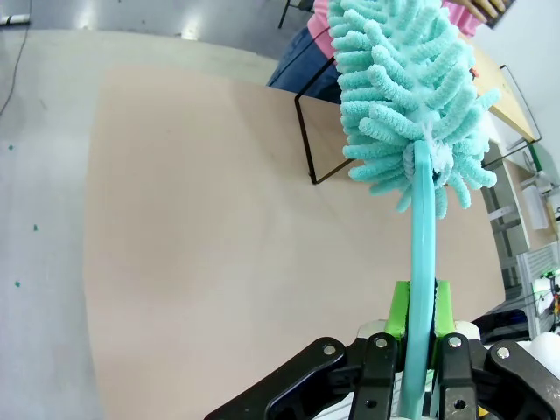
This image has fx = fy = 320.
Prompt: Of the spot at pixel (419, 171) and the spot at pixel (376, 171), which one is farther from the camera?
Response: The spot at pixel (376, 171)

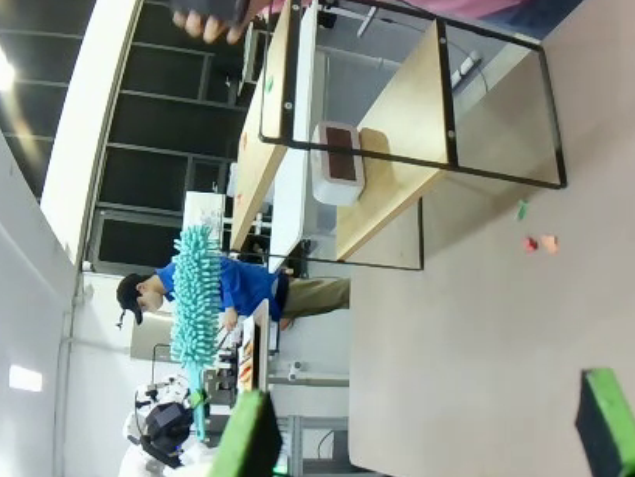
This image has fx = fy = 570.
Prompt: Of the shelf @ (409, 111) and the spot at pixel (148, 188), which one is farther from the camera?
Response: The spot at pixel (148, 188)

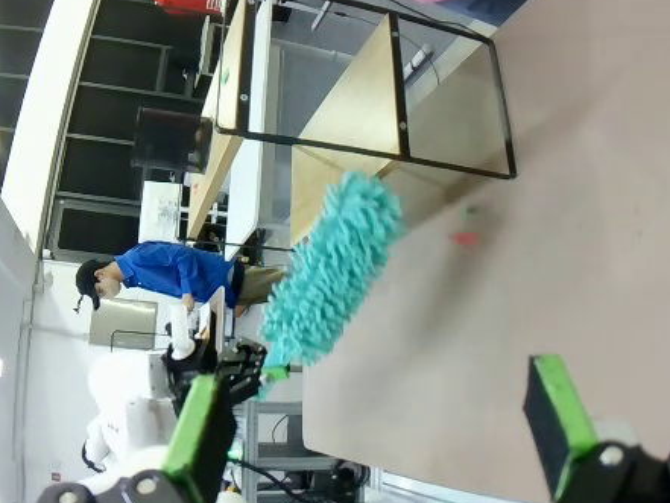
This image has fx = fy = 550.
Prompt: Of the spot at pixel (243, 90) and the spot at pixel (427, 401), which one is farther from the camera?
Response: The spot at pixel (427, 401)

